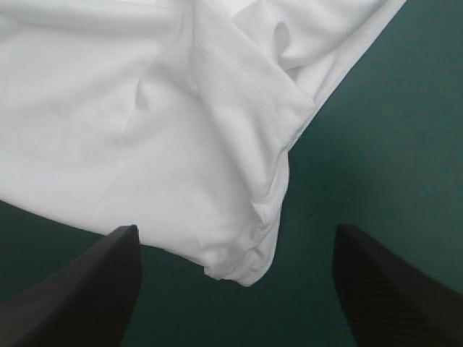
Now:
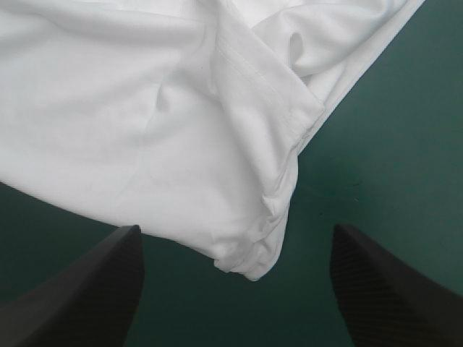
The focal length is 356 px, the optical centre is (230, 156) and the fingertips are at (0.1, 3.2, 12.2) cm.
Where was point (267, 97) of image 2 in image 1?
[251, 95]
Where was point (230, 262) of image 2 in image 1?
[221, 269]
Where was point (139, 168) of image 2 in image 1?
[120, 171]
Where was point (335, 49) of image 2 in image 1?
[325, 38]
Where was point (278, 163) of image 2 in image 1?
[266, 167]
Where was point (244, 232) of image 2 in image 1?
[235, 238]
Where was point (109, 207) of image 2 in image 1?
[90, 214]
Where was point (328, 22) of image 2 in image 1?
[316, 8]
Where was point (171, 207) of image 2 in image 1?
[156, 212]
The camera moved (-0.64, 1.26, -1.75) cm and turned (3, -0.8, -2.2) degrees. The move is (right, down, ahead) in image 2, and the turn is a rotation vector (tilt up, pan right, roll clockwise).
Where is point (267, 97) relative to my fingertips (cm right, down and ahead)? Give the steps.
In image 1: (251, 95)
Lens distortion: small
With the camera's turn undone = (251, 95) rotated by (-3, 0.8, 2.2) degrees = (258, 115)
Shift in y = 115 - 97 = 18 px
Pixels from centre = 115 - 156 = -41 px
Depth = (focal length * move down - pixels from centre * move ahead) / shift = (356 * 1.26 - (-41) * (-1.75)) / 18 = (448.56 - 71.75) / 18 = 376.81 / 18 = 20.9 cm
Right of the camera = (x - centre x) * depth / focal length = (267 - 230) * 20.9 / 356 = 2.2 cm
Down from the camera = (y - centre y) * depth / focal length = (97 - 156) * 20.9 / 356 = -3.5 cm
Offset = (right, down, depth) - fingertips = (2.2, -3.5, 20.9) - (0.1, 3.2, 12.2) = (2.1, -6.7, 8.7) cm
Would the fingertips close on that exact spot? no
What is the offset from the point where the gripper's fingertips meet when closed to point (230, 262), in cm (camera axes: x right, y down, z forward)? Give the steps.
In image 1: (221, 269)
Lens distortion: small
With the camera's turn undone = (221, 269) rotated by (-3, 0.8, 2.2) degrees = (221, 289)
Shift in y = 289 - 262 = 27 px
Pixels from centre = 289 - 156 = 133 px
Depth = (focal length * move down - pixels from centre * move ahead) / shift = (356 * 1.26 - 133 * (-1.75)) / 27 = (448.56 - (-232.75)) / 27 = 681.31 / 27 = 25.2 cm
Right of the camera = (x - centre x) * depth / focal length = (230 - 230) * 25.2 / 356 = 0.0 cm
Down from the camera = (y - centre y) * depth / focal length = (262 - 156) * 25.2 / 356 = 7.5 cm
Offset = (right, down, depth) - fingertips = (0.0, 7.5, 25.2) - (0.1, 3.2, 12.2) = (-0.1, 4.3, 13.0) cm
Would the fingertips close on that exact spot? no
